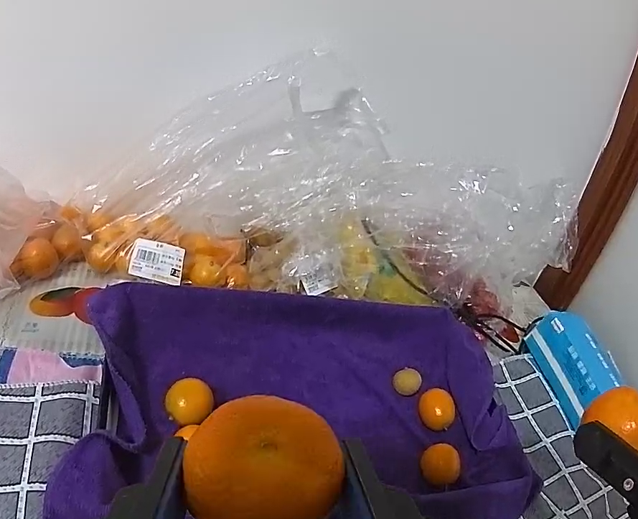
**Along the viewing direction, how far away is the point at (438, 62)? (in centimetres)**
47.2 cm

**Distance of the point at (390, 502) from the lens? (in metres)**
0.083 m

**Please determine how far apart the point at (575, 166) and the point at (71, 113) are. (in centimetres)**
69.1 cm

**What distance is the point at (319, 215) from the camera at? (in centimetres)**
45.2 cm

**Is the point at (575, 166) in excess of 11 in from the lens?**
Yes

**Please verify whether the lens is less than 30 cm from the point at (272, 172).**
No

